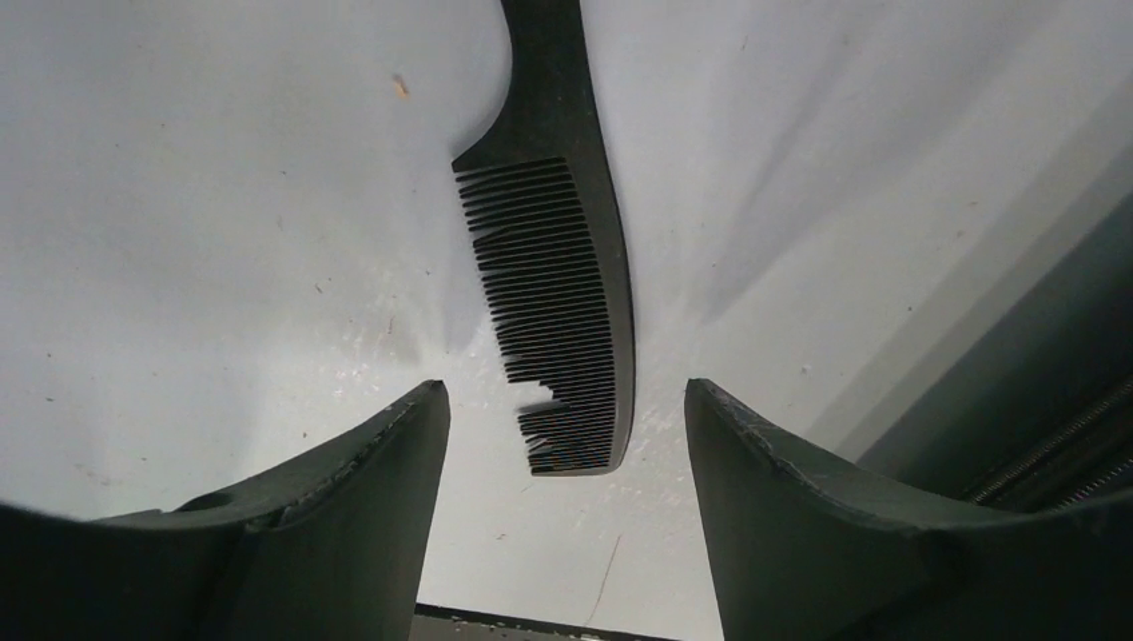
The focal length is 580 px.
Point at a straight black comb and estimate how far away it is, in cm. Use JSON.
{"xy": [532, 172], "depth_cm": 12.7}
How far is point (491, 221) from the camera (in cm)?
13.3
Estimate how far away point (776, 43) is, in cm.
11.4
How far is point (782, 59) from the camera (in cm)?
11.6
